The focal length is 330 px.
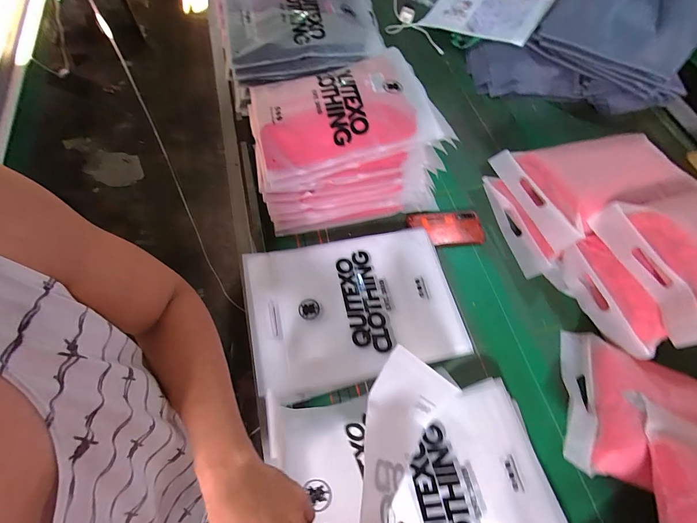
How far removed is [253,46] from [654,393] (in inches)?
37.02

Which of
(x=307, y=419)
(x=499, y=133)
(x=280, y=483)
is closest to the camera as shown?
(x=280, y=483)

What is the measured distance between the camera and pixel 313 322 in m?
0.58

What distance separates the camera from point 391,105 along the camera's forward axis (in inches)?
23.20

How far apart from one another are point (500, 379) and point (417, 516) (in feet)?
0.81

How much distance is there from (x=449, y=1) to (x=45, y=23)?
130.4 cm

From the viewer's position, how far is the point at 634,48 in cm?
76.9

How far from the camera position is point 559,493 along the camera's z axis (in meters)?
0.54

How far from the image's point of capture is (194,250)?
1.71m

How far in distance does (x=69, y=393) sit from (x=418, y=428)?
1.423ft

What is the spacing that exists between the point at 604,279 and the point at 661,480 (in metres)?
0.31

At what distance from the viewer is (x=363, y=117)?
0.58 m

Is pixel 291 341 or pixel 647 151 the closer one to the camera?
pixel 291 341

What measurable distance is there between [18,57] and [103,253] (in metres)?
1.02

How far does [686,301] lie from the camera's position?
0.50 metres

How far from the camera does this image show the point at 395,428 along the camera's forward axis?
1.419 feet

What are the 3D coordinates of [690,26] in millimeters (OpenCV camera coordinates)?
(801, -549, 768)

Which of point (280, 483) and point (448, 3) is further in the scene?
point (448, 3)

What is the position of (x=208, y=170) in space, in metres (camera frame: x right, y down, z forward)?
(-0.749, -0.487, 1.761)

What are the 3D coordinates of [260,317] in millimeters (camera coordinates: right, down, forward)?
(-154, 98, 577)

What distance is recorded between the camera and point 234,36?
0.69 metres

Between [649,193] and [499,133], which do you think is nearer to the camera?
[649,193]

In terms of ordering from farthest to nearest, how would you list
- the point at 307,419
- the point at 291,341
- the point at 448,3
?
the point at 448,3 → the point at 291,341 → the point at 307,419
